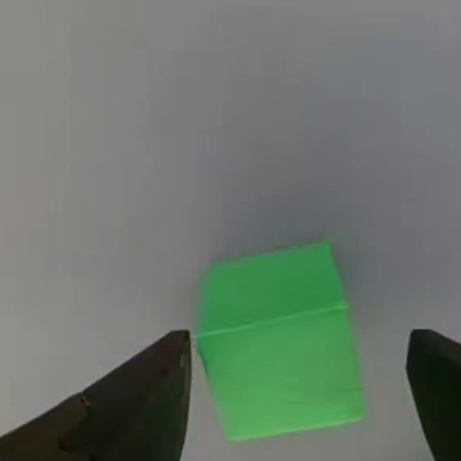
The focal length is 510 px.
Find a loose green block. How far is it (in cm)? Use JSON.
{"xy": [280, 342], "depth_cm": 10.2}
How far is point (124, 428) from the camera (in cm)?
6.6
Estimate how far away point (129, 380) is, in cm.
7.9
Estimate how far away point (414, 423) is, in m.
0.146
